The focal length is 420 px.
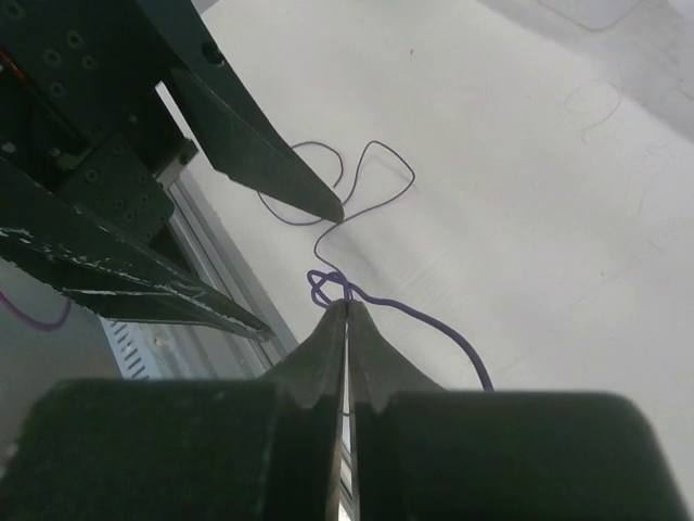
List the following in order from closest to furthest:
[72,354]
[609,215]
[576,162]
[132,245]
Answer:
[132,245] < [609,215] < [576,162] < [72,354]

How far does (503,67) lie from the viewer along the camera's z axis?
407mm

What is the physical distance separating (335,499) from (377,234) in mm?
320

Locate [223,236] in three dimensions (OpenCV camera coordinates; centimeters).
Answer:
(-12.9, -3.1, 43.8)

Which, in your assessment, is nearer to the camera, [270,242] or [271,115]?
[270,242]

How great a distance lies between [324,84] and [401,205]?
182mm

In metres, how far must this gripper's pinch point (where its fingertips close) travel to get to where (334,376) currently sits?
0.066

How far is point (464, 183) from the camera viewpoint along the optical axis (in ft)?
1.242

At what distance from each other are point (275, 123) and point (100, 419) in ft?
1.556

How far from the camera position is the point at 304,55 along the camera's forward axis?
49.3 centimetres

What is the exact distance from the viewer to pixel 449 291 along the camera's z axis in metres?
0.350

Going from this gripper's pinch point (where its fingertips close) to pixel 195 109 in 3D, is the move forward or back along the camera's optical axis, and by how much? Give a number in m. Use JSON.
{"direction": "forward", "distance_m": 0.024}

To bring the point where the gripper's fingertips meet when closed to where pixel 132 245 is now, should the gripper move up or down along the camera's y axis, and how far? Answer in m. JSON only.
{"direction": "up", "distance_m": 0.024}

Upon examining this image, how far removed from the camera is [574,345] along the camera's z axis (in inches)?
12.18

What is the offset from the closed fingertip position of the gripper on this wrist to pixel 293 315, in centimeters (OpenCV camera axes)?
(-4.9, 2.7, 23.5)

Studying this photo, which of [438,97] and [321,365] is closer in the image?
[321,365]

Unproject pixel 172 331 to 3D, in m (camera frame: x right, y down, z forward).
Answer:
(-0.173, 0.064, 0.415)

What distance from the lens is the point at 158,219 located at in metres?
0.193

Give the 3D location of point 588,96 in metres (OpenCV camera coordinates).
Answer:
(0.213, -0.151, 0.371)

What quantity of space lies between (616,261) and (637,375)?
8.5cm

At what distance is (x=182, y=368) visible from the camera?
399 millimetres

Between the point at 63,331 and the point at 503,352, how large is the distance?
45.1 cm

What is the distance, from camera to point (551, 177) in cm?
35.7

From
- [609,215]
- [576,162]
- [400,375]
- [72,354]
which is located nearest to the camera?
[400,375]

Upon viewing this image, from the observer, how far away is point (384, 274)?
37.2cm

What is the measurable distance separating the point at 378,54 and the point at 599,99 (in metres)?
0.224

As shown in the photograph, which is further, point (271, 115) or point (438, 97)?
point (271, 115)
